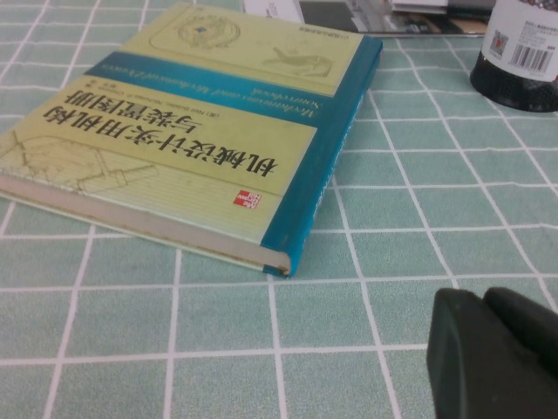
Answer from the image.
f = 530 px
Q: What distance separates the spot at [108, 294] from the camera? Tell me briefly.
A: From where the picture was taken, the spot at [108, 294] is about 27.7 cm away.
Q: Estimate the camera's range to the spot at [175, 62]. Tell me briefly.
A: Looking through the camera, the spot at [175, 62] is about 42.6 cm away.
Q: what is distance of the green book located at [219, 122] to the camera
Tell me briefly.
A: The z-distance from the camera to the green book located at [219, 122] is 36.4 cm.
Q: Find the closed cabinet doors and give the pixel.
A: I can't find the closed cabinet doors in this picture.
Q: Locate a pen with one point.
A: I can't spot any pen.
